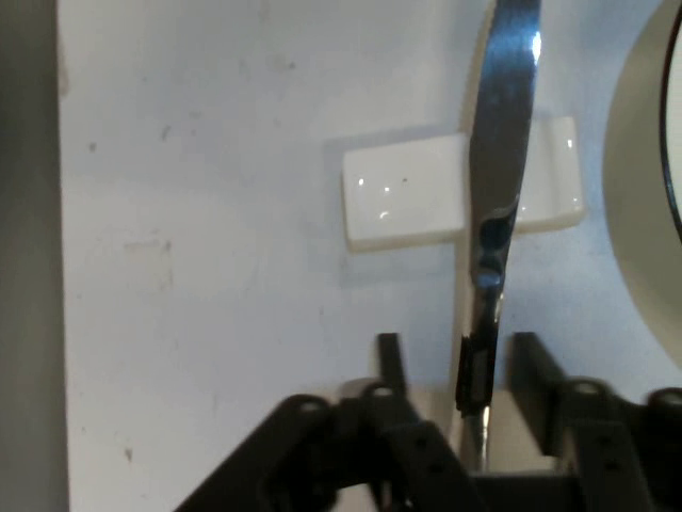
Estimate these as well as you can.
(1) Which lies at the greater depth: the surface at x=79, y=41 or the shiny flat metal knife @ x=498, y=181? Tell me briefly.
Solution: The surface at x=79, y=41.
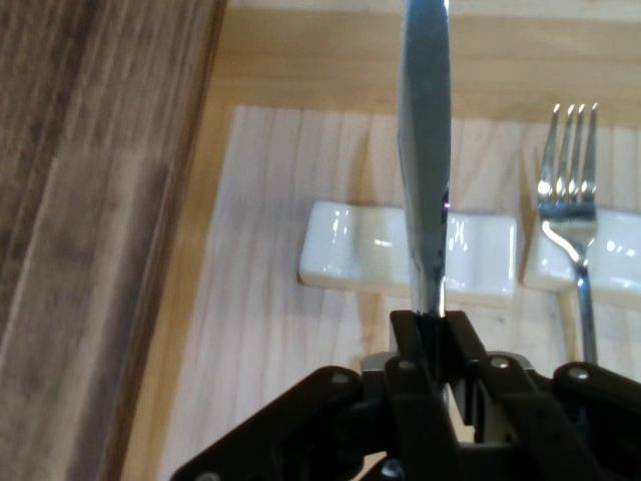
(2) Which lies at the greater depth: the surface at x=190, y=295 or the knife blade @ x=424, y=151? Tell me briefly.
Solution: The surface at x=190, y=295.
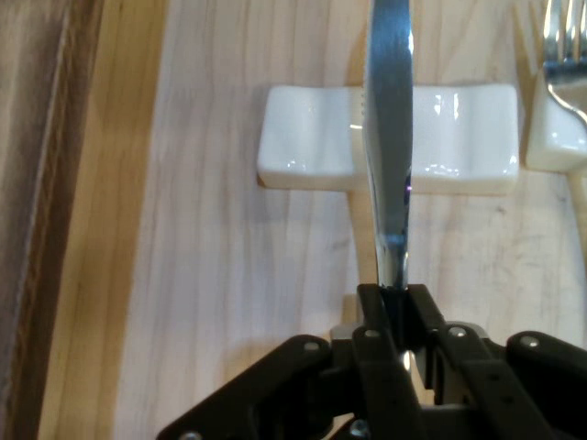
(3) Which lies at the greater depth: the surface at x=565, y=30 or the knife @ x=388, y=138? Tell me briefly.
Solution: The surface at x=565, y=30.
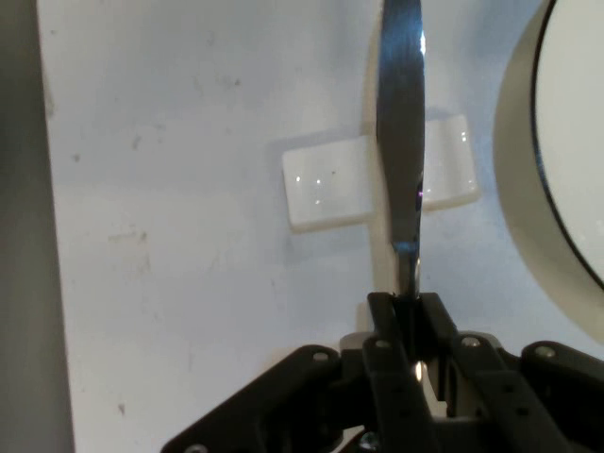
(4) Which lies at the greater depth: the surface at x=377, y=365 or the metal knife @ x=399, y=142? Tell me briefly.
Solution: The metal knife @ x=399, y=142.
